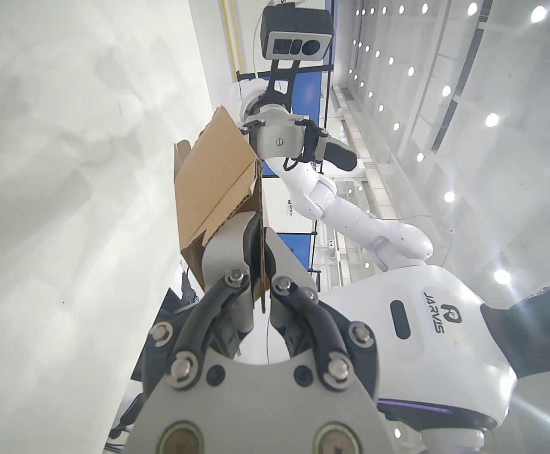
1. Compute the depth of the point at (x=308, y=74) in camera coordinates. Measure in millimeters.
Somewhere near 2414 millimeters.
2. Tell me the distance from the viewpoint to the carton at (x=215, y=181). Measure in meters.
The camera is 0.113 meters from the carton at (x=215, y=181).
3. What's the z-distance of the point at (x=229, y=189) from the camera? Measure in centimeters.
Looks like 10.6 centimeters.
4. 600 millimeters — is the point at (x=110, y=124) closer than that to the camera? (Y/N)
Y.
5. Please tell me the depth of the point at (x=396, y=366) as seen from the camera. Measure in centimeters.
Somewhere near 32.2 centimeters.
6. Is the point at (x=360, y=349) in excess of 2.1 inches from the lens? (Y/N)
Y.
